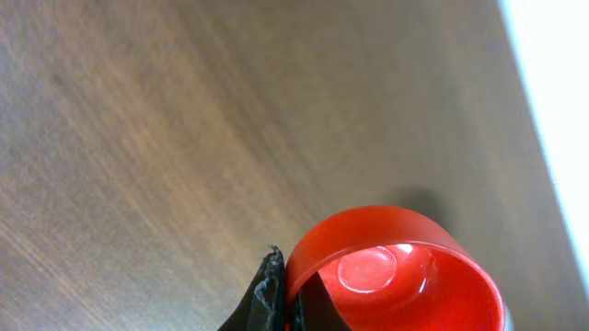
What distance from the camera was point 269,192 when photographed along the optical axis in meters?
0.273

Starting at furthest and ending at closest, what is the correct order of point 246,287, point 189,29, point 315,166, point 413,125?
point 413,125 → point 315,166 → point 246,287 → point 189,29

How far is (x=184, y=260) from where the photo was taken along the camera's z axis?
0.798 feet

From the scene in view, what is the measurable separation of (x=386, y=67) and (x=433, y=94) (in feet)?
0.263

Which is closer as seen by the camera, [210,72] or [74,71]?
[74,71]

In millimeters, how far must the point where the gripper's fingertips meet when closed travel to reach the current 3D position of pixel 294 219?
191

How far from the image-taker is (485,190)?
0.417 m

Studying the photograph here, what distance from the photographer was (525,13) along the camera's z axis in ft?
1.317

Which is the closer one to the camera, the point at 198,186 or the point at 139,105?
the point at 139,105

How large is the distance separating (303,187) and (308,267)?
215 mm

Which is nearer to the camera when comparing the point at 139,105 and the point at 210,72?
the point at 139,105

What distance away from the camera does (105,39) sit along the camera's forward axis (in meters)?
0.213

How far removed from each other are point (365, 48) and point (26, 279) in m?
0.345

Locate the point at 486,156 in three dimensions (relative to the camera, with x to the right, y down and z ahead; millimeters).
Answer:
(267, -13, 414)

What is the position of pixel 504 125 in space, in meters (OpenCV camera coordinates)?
(0.305, -0.059, 0.430)

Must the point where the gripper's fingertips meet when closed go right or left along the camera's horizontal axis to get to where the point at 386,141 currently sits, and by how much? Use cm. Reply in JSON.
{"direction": "right", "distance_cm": 10.2}

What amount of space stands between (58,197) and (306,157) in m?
0.196

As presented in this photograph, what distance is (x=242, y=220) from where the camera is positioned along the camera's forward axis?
26.3 centimetres

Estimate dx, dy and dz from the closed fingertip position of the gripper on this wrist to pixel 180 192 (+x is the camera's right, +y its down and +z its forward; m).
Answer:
(-0.091, -0.012, 0.145)

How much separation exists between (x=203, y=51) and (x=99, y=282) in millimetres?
194

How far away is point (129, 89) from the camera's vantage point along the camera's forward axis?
221 mm

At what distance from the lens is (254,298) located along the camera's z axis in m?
0.066

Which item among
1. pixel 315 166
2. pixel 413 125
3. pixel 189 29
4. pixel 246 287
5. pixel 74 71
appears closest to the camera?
pixel 74 71

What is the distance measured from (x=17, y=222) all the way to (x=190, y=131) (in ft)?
0.418

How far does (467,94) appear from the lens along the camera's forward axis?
0.390 m

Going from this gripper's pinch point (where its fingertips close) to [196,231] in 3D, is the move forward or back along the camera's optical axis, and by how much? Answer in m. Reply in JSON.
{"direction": "forward", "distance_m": 0.151}

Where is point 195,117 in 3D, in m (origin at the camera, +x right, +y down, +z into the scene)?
(-0.081, -0.040, 0.242)
